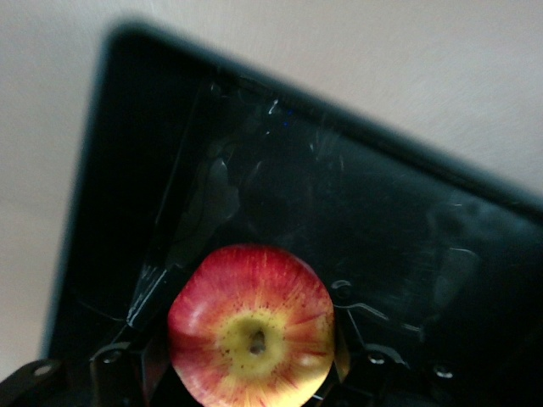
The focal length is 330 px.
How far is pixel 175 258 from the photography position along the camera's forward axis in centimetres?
24.9

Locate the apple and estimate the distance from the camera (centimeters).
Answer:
[252, 335], 12.6 centimeters

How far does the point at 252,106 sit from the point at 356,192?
0.089 m

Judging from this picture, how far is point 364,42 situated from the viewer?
19.0 cm

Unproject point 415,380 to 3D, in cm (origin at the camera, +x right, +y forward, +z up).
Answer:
(4.6, 10.6, -5.7)

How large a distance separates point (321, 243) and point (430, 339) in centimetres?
11.8

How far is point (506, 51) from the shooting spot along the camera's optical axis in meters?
0.186

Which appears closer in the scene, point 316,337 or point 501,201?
point 316,337

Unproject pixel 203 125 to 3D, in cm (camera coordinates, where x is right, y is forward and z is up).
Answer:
(-4.6, 21.3, 5.3)

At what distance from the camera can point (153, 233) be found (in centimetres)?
24.3

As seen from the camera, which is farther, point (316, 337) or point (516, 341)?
point (516, 341)

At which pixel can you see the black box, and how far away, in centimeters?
[356,213], 22.6 centimeters

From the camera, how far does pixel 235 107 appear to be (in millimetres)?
208

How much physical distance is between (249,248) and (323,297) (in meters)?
0.037

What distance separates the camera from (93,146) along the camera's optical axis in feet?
0.522

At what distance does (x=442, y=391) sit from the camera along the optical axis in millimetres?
94

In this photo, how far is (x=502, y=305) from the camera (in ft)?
0.786

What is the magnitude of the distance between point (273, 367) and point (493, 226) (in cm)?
18.4
